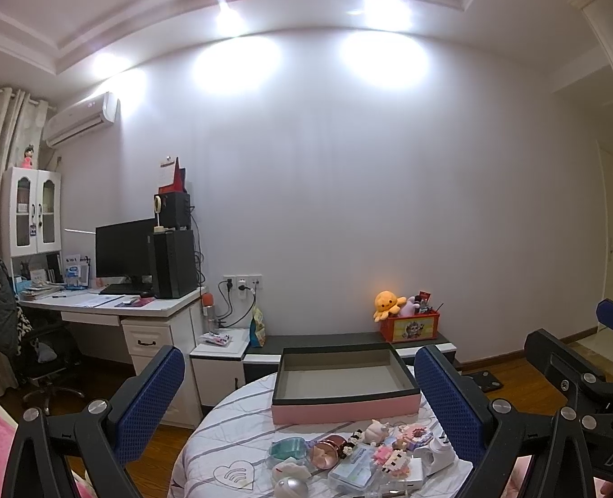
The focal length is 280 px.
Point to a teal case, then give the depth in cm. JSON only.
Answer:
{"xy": [288, 450], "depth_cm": 30.6}

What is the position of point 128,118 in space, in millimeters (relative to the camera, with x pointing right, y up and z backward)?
(-1315, 1013, -1600)

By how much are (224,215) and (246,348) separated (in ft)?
2.60

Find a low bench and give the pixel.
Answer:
[318,340]

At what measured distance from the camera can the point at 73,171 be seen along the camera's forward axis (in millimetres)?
1625

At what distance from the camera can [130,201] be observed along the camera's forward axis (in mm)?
1627

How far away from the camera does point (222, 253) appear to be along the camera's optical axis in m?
1.63

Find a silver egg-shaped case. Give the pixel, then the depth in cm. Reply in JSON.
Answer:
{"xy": [291, 491], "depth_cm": 23.6}

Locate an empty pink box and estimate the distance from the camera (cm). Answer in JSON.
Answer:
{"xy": [345, 410], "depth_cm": 42.1}

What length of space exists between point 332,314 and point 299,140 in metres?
1.07

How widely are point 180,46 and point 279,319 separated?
2.13 meters

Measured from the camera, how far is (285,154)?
160.0cm

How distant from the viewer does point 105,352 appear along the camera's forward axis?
1.73m

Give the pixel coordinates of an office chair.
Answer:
[33, 345]

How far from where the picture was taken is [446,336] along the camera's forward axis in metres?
1.64

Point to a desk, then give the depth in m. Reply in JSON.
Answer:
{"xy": [160, 308], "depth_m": 1.135}

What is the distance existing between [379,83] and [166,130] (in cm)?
146.6

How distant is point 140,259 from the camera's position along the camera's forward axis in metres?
1.48

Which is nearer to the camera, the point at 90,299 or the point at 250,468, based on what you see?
the point at 250,468

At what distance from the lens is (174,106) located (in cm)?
159.4

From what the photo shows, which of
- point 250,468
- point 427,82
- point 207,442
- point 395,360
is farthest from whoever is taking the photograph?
point 427,82

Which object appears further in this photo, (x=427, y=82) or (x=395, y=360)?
(x=427, y=82)

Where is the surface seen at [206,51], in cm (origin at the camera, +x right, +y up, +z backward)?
(-71.7, 147.9, -157.0)
